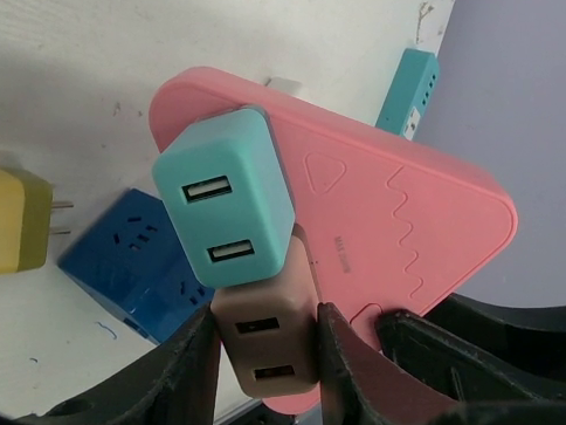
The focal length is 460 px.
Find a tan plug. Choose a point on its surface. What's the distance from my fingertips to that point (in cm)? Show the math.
Where the fingertips would meet: pixel (271, 307), depth ≈ 14.8 cm
Tan plug: pixel (264, 356), depth ≈ 13.4 cm
Ahead = object depth − fingertip depth = 13.4 − 14.8 = -1.4 cm
Right of the fingertips ≈ -0.1 cm
Down from the fingertips ≈ 1.2 cm
Straight-line distance = √(ahead² + right² + down²) = √((-1.4)² + (-0.1)² + 1.2²) = 1.8 cm
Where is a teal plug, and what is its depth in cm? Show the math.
Pixel: (225, 200)
Edge pixels: (201, 120), (251, 282)
Apparent span = √((251 − 201)² + (282 − 120)²) = 170 px
Actual span ≈ 4.6 cm
Distance = focal length × actual span / apparent span = 460 × 4.6 / 170 = 12.4 cm
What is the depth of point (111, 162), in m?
0.243
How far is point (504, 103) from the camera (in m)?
0.612
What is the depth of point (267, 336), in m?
0.130
